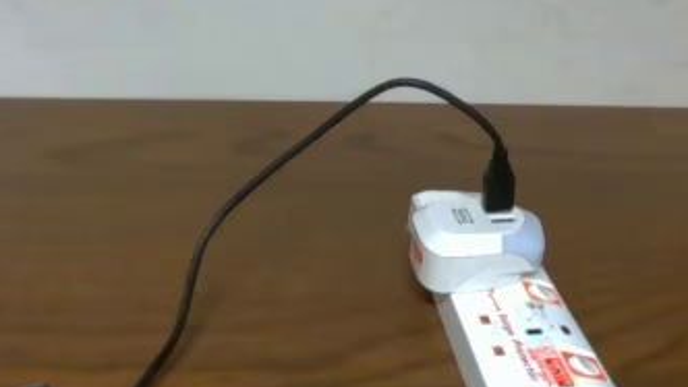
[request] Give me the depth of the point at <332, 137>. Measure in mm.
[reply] 563
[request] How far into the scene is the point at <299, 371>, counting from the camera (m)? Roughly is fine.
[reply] 0.34
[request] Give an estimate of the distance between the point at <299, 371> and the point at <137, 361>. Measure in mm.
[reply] 80
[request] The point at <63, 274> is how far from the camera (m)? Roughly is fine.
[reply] 0.40
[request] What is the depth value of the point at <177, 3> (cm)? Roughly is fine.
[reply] 56
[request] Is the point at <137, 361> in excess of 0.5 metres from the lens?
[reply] nope
